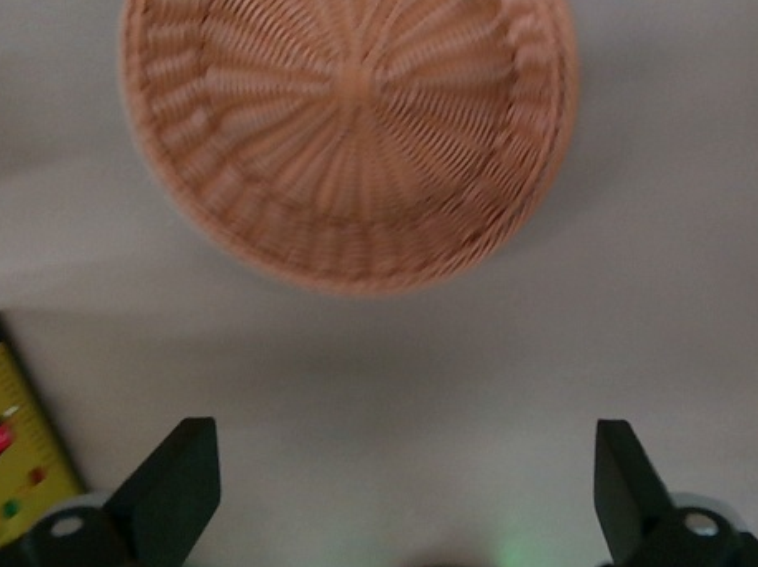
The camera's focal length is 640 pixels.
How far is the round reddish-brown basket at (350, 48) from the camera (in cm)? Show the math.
Real span ≈ 28.5 cm
Edges: (123, 63), (575, 63)
Span in pixels = 575 − 123 = 452 px
Distance from the camera = focal length × real span ÷ span in pixels = 640 × 28.5 ÷ 452 = 40.4 cm
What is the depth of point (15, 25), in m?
0.449
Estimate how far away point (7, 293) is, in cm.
53.2
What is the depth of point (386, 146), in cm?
47.2
